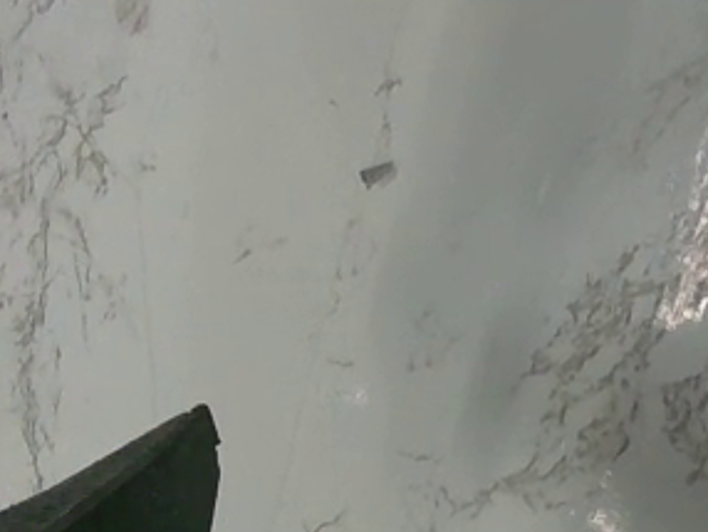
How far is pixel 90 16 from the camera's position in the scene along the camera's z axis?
250 mm

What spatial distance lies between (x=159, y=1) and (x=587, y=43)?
11.2 cm

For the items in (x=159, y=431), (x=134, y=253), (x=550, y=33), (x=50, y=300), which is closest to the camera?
(x=159, y=431)

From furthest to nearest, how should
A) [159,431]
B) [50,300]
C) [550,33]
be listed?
[50,300] → [550,33] → [159,431]

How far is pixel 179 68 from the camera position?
23.1 cm

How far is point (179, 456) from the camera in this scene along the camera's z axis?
0.455 ft

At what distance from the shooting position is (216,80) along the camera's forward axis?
0.22 metres

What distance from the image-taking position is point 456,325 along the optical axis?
0.602ft

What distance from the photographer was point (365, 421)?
199mm

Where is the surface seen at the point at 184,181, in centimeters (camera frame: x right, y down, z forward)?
(-3.8, -1.9, 23.2)

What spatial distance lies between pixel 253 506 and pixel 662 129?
4.96 inches

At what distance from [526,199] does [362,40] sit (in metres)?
0.05

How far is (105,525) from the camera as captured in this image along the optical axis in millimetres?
113

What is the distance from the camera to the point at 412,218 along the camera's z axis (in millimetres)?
189

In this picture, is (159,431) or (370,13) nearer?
(159,431)

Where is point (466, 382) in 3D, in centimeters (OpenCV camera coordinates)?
(2.2, 2.2, 18.2)

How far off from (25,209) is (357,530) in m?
0.13

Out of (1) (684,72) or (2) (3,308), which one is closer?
(1) (684,72)

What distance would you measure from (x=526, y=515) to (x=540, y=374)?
27mm

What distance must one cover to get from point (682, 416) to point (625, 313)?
0.02 meters

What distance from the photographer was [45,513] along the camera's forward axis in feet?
0.36

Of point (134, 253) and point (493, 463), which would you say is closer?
point (493, 463)

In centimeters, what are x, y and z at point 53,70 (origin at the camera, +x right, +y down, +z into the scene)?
(-7.5, -5.0, 26.2)
